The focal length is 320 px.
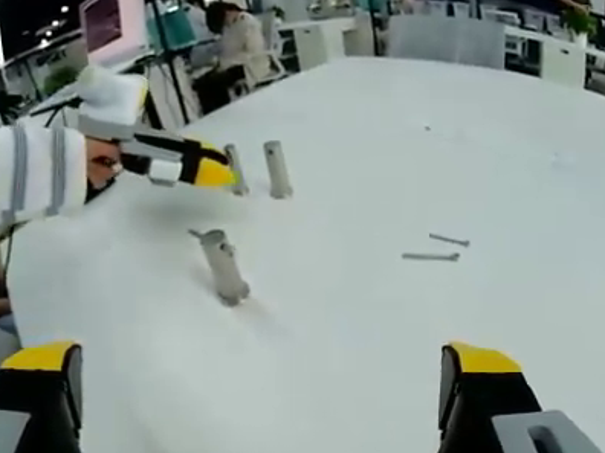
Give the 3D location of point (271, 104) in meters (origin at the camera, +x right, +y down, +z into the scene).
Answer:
(-0.065, -0.272, 0.681)

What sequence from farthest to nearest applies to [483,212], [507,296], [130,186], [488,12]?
[488,12] > [130,186] > [483,212] > [507,296]

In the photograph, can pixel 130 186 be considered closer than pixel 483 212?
No

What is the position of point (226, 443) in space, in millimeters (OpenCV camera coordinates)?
(-40, 134, 162)

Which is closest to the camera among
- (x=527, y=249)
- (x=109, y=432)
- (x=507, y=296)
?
(x=109, y=432)

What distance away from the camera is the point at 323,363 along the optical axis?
0.20 metres

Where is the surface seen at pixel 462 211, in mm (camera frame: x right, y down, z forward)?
(167, -13, 306)

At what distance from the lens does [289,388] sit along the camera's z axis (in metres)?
0.19

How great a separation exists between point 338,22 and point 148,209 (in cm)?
355.2

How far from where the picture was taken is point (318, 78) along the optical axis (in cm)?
82.5

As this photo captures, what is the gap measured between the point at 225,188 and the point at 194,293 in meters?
0.18

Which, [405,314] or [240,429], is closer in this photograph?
[240,429]

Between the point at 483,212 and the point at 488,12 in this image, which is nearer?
the point at 483,212

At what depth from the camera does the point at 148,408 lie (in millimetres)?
180

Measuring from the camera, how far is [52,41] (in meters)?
3.35

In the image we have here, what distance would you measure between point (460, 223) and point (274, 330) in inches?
8.01

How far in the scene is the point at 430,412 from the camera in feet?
0.54

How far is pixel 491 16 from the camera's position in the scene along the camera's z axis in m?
3.35

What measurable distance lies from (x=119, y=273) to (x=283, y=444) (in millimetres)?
240

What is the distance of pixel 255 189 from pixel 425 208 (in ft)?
0.66

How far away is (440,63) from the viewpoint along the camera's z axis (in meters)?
0.86

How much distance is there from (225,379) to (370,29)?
160.75 inches

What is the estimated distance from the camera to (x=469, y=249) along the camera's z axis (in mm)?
265
